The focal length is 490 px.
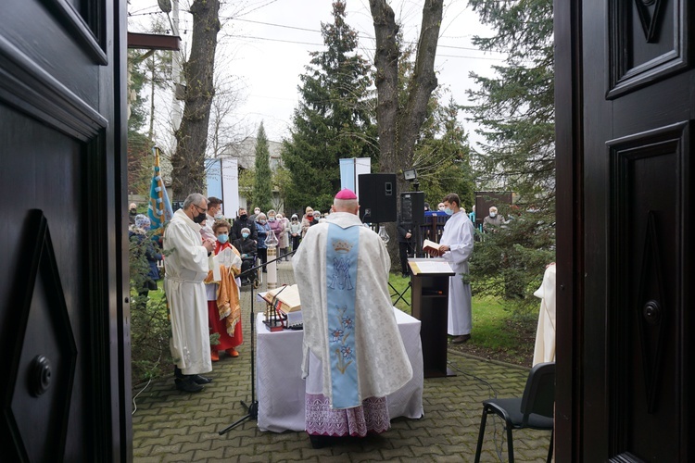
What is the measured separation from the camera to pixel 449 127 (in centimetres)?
2658

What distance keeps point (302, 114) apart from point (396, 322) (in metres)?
30.5

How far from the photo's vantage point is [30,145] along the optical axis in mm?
789

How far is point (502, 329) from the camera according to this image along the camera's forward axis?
801 centimetres

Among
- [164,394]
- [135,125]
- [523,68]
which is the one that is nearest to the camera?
[164,394]

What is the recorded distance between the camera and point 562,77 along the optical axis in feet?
4.50

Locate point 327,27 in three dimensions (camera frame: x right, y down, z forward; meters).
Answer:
(-1.36, -13.95, 33.41)

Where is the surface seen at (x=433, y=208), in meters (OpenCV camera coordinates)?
(5.37, -1.42, 30.64)

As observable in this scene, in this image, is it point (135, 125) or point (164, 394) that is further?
point (135, 125)

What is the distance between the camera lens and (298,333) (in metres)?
4.24

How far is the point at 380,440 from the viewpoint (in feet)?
13.5

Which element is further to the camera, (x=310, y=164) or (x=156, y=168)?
(x=310, y=164)

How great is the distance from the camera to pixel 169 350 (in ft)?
17.8

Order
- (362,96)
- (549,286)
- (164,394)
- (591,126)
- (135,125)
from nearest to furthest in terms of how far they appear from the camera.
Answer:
1. (591,126)
2. (549,286)
3. (164,394)
4. (135,125)
5. (362,96)

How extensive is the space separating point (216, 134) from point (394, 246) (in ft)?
31.9

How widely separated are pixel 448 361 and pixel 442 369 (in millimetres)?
613

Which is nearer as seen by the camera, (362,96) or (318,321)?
(318,321)

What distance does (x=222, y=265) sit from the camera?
662cm

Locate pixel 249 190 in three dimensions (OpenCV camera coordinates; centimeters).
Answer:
(-835, -352, 4181)

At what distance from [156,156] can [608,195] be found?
5.51m

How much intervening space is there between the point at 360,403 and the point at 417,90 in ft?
32.0

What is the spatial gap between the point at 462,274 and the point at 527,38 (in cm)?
337

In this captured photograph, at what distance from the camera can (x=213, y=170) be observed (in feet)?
46.0
